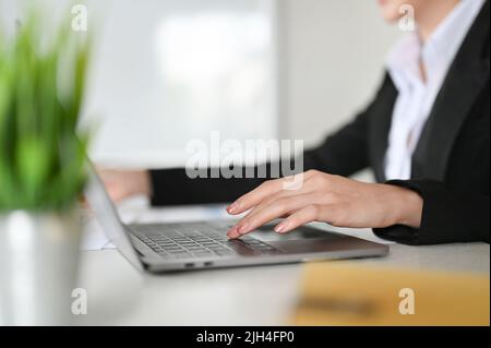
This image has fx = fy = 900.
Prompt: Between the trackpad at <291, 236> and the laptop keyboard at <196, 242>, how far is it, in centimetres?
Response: 9.7 cm

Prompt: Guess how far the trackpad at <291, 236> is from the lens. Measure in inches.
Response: 33.7 in or so.

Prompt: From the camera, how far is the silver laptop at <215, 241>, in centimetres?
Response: Approximately 81.8 cm.

